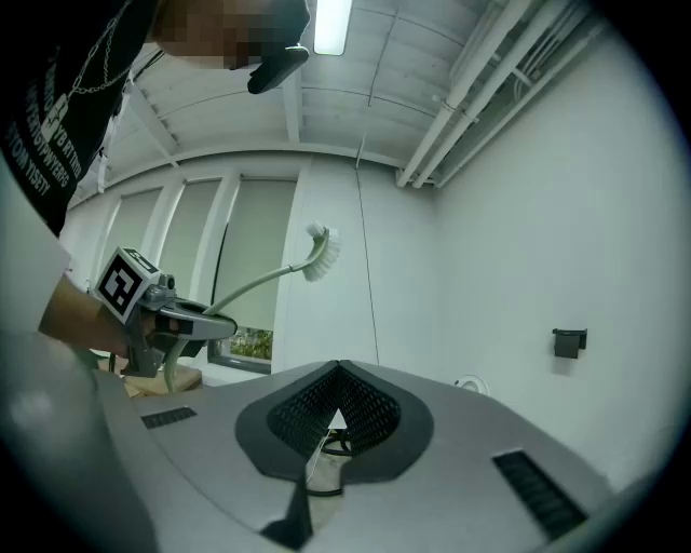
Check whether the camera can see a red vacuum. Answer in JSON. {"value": false}
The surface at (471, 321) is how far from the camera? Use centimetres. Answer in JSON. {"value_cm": 114}
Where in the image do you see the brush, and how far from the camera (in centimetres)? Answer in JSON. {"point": [322, 250], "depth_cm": 27}
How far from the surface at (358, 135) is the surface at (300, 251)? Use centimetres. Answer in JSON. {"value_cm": 129}
